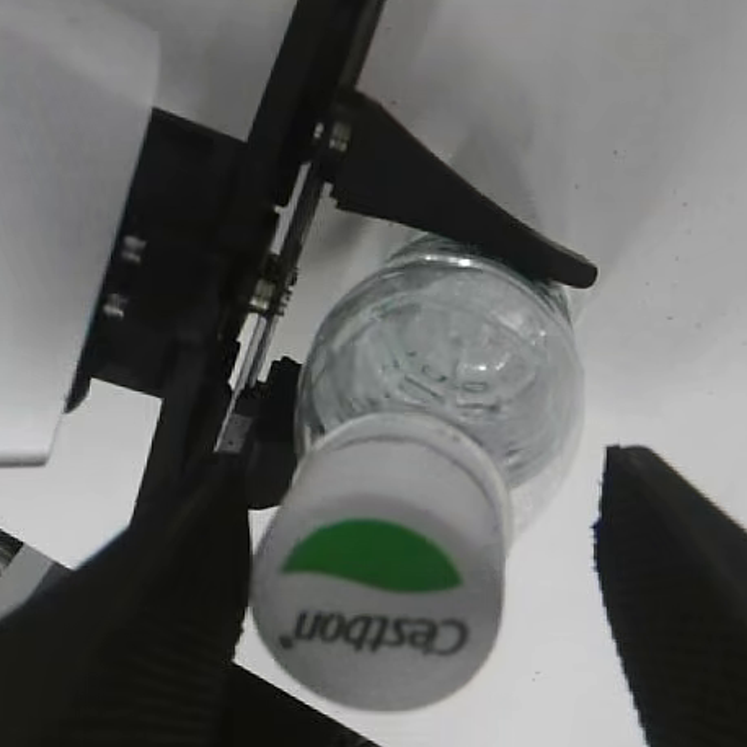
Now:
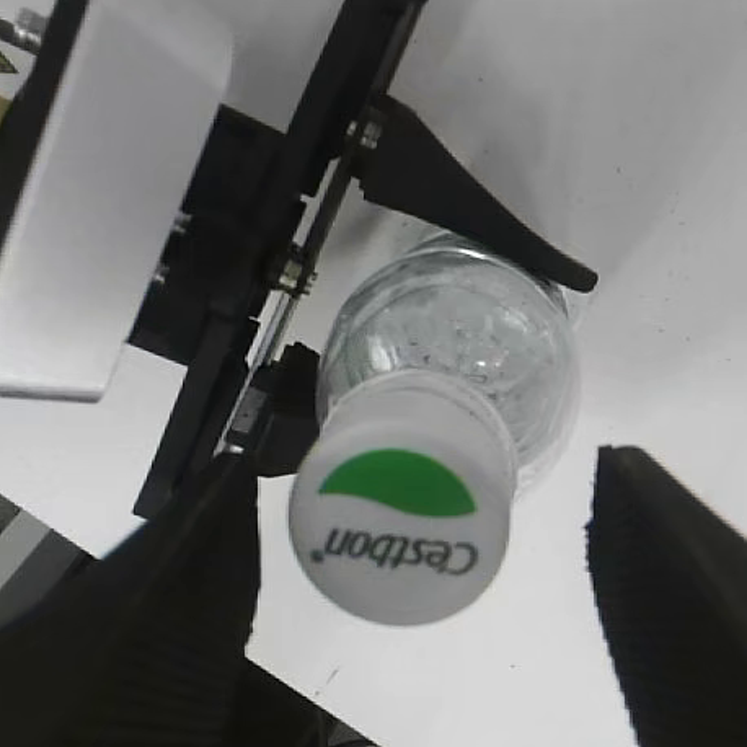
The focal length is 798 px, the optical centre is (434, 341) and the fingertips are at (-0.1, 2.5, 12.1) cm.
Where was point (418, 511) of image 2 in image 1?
[396, 587]
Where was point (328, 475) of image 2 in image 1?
[292, 551]
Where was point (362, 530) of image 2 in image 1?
[335, 612]
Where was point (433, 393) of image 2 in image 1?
[409, 441]
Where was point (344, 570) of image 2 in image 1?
[318, 656]
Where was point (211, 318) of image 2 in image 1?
[178, 347]
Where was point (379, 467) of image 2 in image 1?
[348, 539]
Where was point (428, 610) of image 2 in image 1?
[416, 696]
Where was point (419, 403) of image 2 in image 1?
[393, 458]
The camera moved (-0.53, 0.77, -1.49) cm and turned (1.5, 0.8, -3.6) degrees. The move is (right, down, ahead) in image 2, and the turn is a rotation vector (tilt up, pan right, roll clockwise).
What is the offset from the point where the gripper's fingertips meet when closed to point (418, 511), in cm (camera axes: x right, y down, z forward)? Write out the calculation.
Same point in image 1: (396, 587)
Lens distortion: small
Corrected for the turn = (396, 587) rotated by (-1.5, -0.8, 3.6) degrees = (368, 607)
Disparity in y = 607 − 511 = 96 px
Pixels from centre = 607 − 341 = 266 px
Depth = (focal length × move down − pixels from centre × move ahead) ÷ disparity = (798 × 0.77 − 266 × (-1.49)) ÷ 96 = (614.46 − (-396.34)) ÷ 96 = 1010.8 ÷ 96 = 10.5 cm
Right of the camera = (x − centre x) × depth ÷ focal length = (418 − 434) × 10.5 ÷ 798 = -0.2 cm
Down from the camera = (y − centre y) × depth ÷ focal length = (511 − 341) × 10.5 ÷ 798 = 2.2 cm
Offset = (right, down, depth) − fingertips = (-0.2, 2.2, 10.5) − (-0.1, 2.5, 12.1) = (-0.1, -0.3, -1.6) cm
If I closed now, would that point be between the fingertips? yes
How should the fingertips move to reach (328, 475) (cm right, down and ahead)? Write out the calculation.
Same point in image 1: (292, 551)
Lens distortion: small
Corrected for the turn = (292, 551) rotated by (-1.5, -0.8, 3.6) degrees = (266, 564)
Disparity in y = 564 − 475 = 89 px
Pixels from centre = 564 − 341 = 223 px
Depth = (focal length × move down − pixels from centre × move ahead) ÷ disparity = (798 × 0.77 − 223 × (-1.49)) ÷ 89 = (614.46 − (-332.27)) ÷ 89 = 946.73 ÷ 89 = 10.6 cm
Right of the camera = (x − centre x) × depth ÷ focal length = (328 − 434) × 10.6 ÷ 798 = -1.4 cm
Down from the camera = (y − centre y) × depth ÷ focal length = (475 − 341) × 10.6 ÷ 798 = 1.8 cm
Offset = (right, down, depth) − fingertips = (-1.4, 1.8, 10.6) − (-0.1, 2.5, 12.1) = (-1.3, -0.7, -1.5) cm
If I closed now, would that point be between the fingertips? maybe
